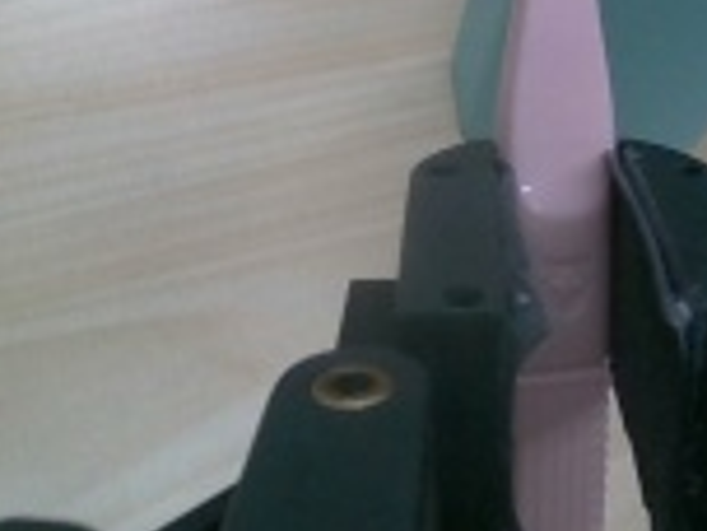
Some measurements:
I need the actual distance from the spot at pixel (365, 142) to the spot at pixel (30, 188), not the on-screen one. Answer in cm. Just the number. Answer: 8.4
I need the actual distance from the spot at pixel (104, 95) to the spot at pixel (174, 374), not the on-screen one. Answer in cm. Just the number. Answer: 7.9
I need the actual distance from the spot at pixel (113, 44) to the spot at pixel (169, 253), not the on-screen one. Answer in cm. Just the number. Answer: 6.6
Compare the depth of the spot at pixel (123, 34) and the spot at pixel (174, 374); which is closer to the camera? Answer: spot at pixel (174, 374)
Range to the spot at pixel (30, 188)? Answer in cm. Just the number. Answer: 24.0
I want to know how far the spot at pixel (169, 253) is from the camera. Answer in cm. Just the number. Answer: 23.9
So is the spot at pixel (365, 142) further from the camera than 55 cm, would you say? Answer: No.
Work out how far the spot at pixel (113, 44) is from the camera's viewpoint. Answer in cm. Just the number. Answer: 26.9
